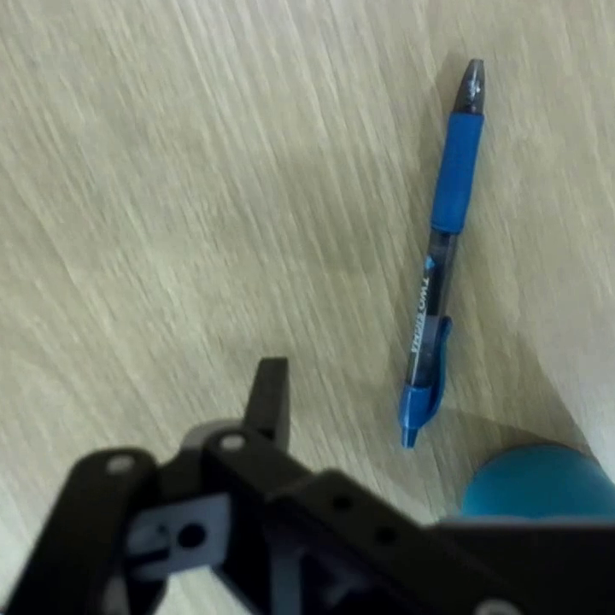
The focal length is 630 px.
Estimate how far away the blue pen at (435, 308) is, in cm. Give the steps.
Actual size ≈ 13.5 cm
Edges: (413, 445), (476, 59)
Apparent size = √((476 - 413)² + (445 - 59)²) = 391 px
Distance = focal length × actual size / apparent size = 630 × 13.5 / 391 = 21.8 cm
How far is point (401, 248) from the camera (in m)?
0.214
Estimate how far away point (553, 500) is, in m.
0.205
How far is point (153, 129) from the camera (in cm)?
20.0
